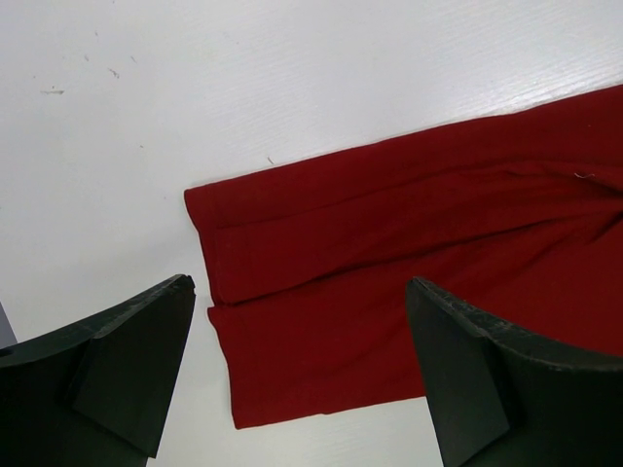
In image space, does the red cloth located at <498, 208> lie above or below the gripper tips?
above
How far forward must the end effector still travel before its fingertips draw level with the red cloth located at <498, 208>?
10.9 centimeters
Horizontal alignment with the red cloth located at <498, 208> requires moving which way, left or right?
right
